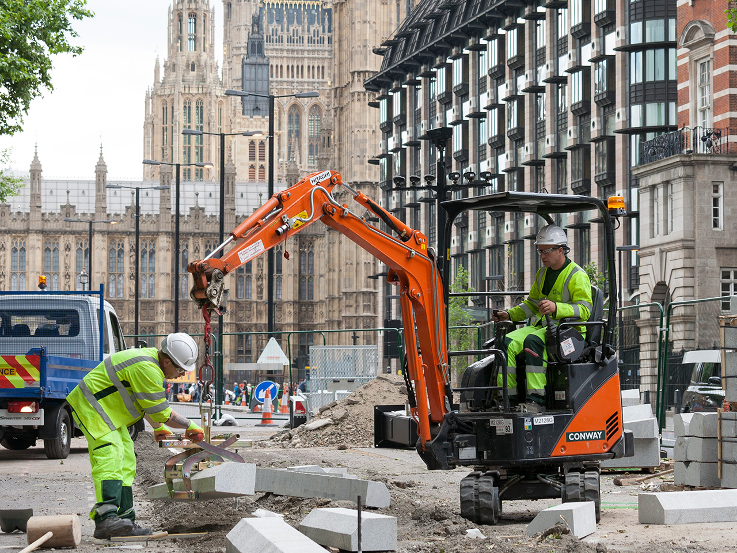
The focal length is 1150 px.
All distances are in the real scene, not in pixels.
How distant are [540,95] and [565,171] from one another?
4.52 m

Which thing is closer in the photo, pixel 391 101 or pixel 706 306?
pixel 706 306

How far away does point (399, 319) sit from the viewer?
62248mm

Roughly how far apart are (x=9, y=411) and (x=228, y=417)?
35.0ft

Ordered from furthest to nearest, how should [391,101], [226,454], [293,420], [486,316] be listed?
[391,101] > [486,316] > [293,420] > [226,454]

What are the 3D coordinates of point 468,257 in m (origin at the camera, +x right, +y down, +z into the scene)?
(5.08, -0.95, 58.59)

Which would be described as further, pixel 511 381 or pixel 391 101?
pixel 391 101

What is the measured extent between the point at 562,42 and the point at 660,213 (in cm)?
1462

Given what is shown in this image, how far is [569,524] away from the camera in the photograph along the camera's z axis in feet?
25.9

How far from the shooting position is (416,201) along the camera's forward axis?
6193 cm

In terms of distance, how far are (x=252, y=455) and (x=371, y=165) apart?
6329 cm

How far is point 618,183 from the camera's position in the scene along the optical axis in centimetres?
4287

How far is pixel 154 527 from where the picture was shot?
930cm

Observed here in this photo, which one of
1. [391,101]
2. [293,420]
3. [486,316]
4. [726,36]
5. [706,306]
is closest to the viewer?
[706,306]

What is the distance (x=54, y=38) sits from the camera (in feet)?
79.6

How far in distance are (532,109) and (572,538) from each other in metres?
45.0

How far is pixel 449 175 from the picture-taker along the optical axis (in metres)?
21.8

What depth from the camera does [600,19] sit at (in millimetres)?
43772

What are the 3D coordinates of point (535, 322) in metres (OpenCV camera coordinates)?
(1.34, 0.37, 9.29)

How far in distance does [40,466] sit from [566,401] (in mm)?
9180

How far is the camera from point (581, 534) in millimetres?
7987

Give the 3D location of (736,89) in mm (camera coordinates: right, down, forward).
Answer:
(10853, -5516, 33989)

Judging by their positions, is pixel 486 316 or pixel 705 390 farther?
pixel 486 316
